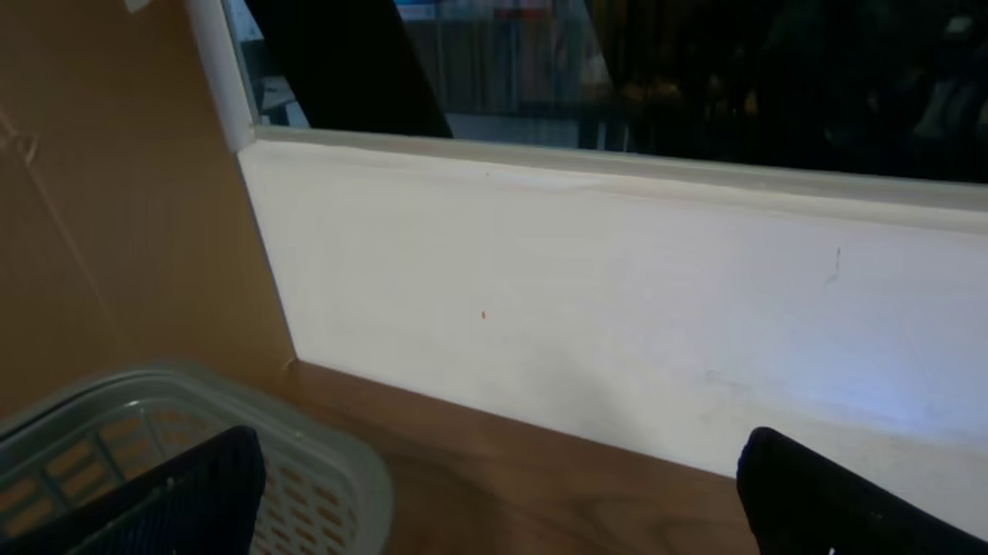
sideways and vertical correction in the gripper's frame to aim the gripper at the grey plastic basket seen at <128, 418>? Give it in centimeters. left 30.0 cm, then down 20.8 cm
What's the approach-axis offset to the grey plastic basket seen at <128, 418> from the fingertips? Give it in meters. 0.241 m
